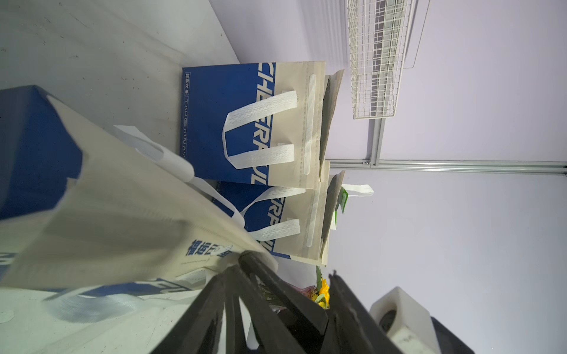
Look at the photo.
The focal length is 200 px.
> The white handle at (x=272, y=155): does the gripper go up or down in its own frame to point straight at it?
down
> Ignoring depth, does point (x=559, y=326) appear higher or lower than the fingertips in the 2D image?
lower
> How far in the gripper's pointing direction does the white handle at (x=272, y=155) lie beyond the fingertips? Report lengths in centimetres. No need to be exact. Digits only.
23
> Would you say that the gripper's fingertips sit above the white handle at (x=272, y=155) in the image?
no
